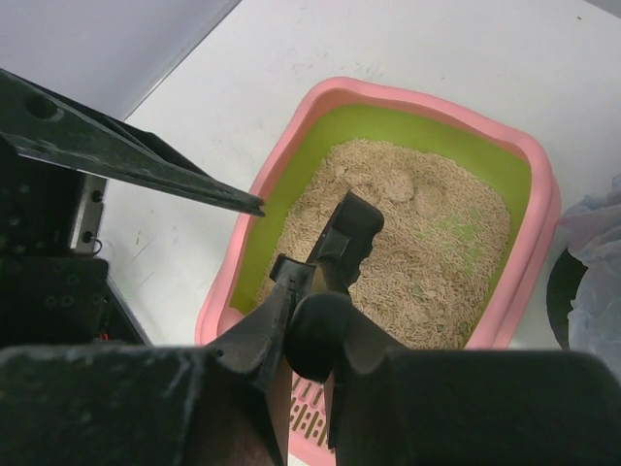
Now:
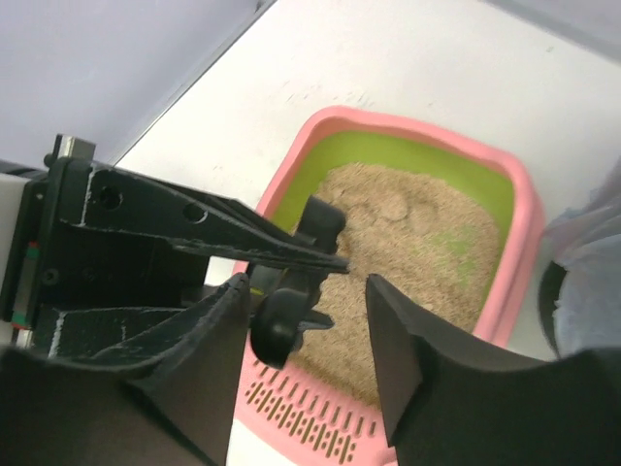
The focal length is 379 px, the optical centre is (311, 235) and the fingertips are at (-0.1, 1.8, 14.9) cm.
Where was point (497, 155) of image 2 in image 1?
[513, 136]
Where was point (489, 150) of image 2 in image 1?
[505, 130]
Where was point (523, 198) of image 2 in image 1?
[539, 183]
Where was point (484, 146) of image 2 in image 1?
[500, 125]
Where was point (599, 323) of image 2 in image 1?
[618, 332]
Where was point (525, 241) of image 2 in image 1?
[539, 230]
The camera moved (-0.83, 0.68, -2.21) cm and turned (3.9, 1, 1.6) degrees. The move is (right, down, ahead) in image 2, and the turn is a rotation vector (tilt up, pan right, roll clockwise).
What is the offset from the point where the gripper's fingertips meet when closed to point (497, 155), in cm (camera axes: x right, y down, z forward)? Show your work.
Match in image 1: (513, 136)
Lens distortion: small
Without the rotation = (513, 136) rotated by (-3.9, -1, -1.6) degrees = (499, 159)
Disparity in y = 159 - 155 = 4 px, too small to triangulate
Depth by eye ≈ 32.5 cm
Right of the camera = (x - centre x) × depth / focal length = (497 - 311) × 32.5 / 379 = 15.9 cm
Down from the camera = (y - centre y) × depth / focal length = (155 - 235) × 32.5 / 379 = -6.9 cm
From the fingertips = (right, down, depth) - fingertips = (15.9, -6.9, 32.5) - (-0.1, 1.8, 14.9) = (16.0, -8.7, 17.6) cm
If I closed now, would that point be between the fingertips? no
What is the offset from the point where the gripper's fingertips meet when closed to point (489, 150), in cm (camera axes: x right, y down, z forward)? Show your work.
Match in image 1: (505, 130)
Lens distortion: small
Without the rotation = (505, 130) rotated by (-3.9, -1, -1.6) degrees = (491, 153)
Disparity in y = 153 - 150 = 3 px, too small to triangulate
Depth by eye ≈ 33.2 cm
Right of the camera = (x - centre x) × depth / focal length = (489 - 311) × 33.2 / 379 = 15.6 cm
Down from the camera = (y - centre y) × depth / focal length = (150 - 235) × 33.2 / 379 = -7.4 cm
From the fingertips = (right, down, depth) - fingertips = (15.6, -7.4, 33.2) - (-0.1, 1.8, 14.9) = (15.7, -9.2, 18.3) cm
If I closed now, would that point be between the fingertips? no
